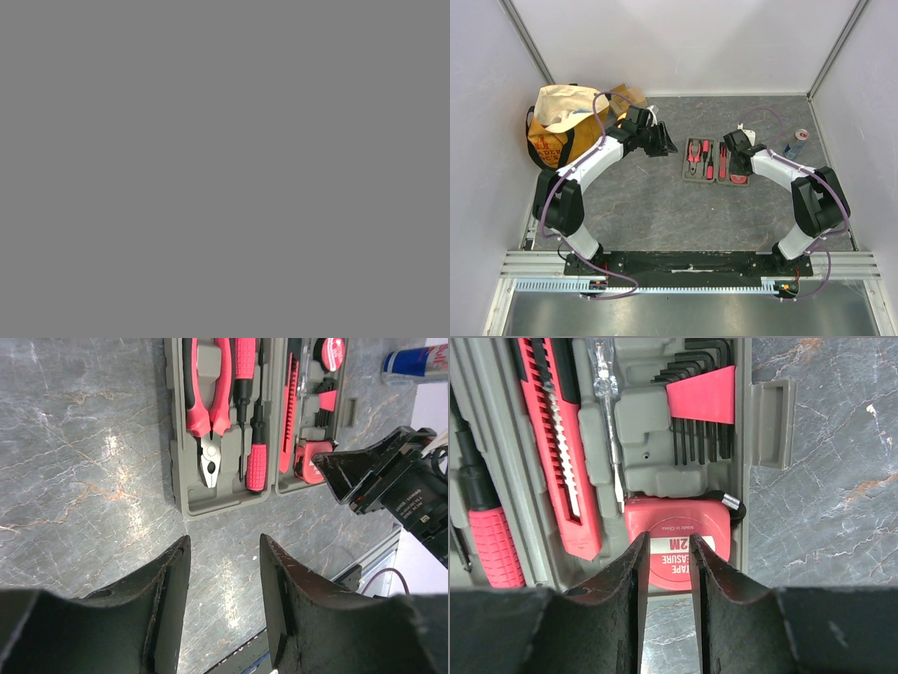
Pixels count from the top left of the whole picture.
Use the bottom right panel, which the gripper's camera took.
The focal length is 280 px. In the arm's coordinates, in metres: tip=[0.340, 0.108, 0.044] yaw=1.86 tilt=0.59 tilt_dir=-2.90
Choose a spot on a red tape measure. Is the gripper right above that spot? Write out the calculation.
Red tape measure: at (674, 513)
Going straight down, the gripper lands at: (668, 535)
Offset right in the picture ≈ 0.004 m
Offset up in the picture ≈ 0.012 m
Picture right, in the arm's axes = (cos(yaw), sin(yaw)) = (cos(1.86), sin(1.86)) = (-0.285, 0.958)
Picture up, in the arm's axes = (-sin(yaw), cos(yaw)) = (-0.958, -0.285)
Move = offset right * picture right + offset up * picture up = 0.004 * (-0.285, 0.958) + 0.012 * (-0.958, -0.285) = (-0.013, 0.000) m
New position = tip + move = (0.340, 0.108) + (-0.013, 0.000) = (0.327, 0.108) m
Length of the move = sqrt((-0.013)^2 + 0.000^2) = 0.013 m
Lined up (within 0.02 m)? 0.013 < 0.02, so yes
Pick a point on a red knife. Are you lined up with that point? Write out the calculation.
Red knife: at (562, 450)
Going straight down, the gripper lands at: (668, 535)
Offset right in the picture ≈ -0.056 m
Offset up in the picture ≈ 0.047 m
Picture right, in the arm's axes = (cos(yaw), sin(yaw)) = (cos(1.86), sin(1.86)) = (-0.285, 0.958)
Picture up, in the arm's axes = (-sin(yaw), cos(yaw)) = (-0.958, -0.285)
Move = offset right * picture right + offset up * picture up = -0.056 * (-0.285, 0.958) + 0.047 * (-0.958, -0.285) = (-0.029, -0.067) m
New position = tip + move = (0.340, 0.108) + (-0.029, -0.067) = (0.311, 0.041) m
Length of the move = sqrt((-0.029)^2 + (-0.067)^2) = 0.073 m
Lined up (within 0.02 m)? 0.073 >= 0.02, so no
